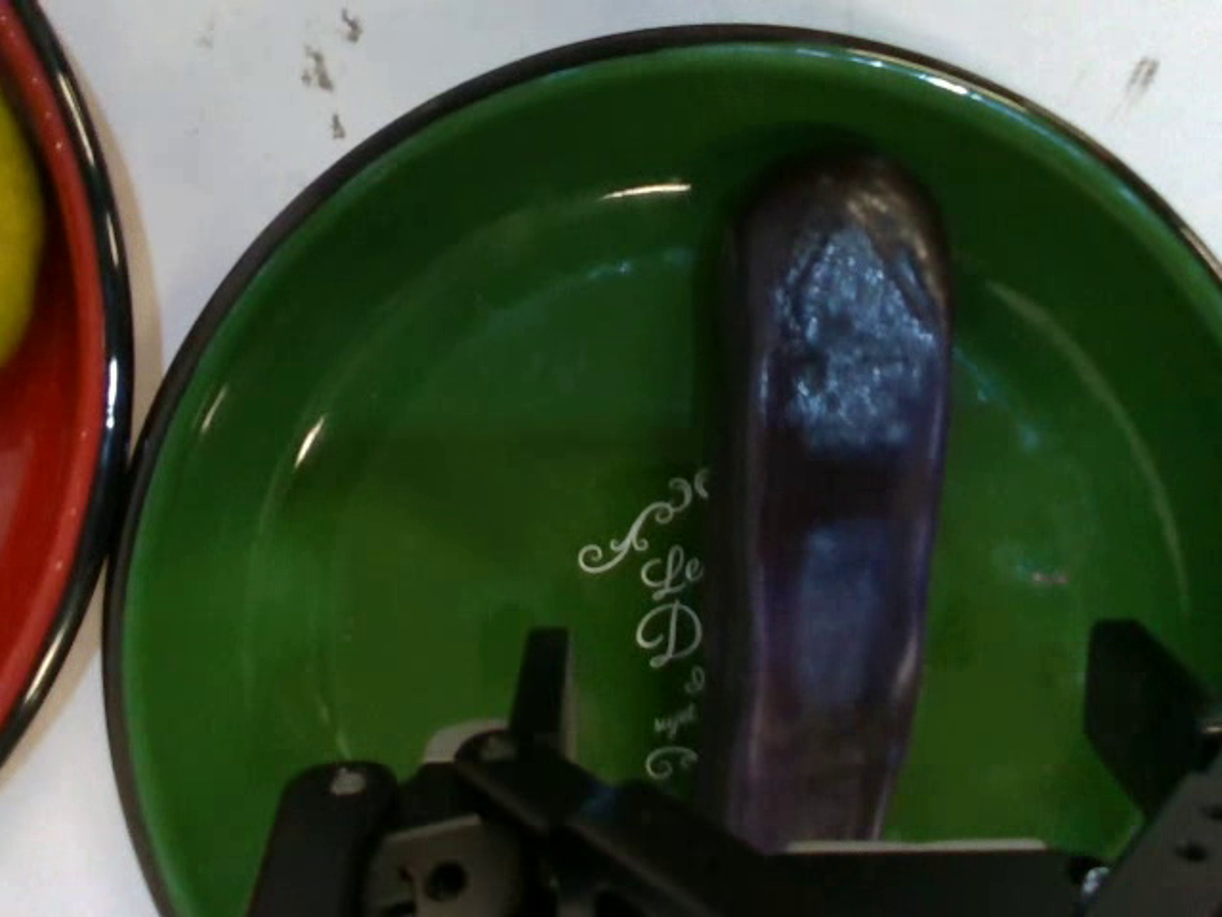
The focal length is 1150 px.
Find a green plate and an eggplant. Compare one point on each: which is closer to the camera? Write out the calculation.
Green plate: at (289, 480), depth ≈ 23.2 cm
Eggplant: at (839, 499), depth ≈ 20.7 cm
Compare the depths: 20.7 < 23.2
Closer: eggplant
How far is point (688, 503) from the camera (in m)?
0.239
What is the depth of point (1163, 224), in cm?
21.1
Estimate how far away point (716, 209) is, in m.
0.234
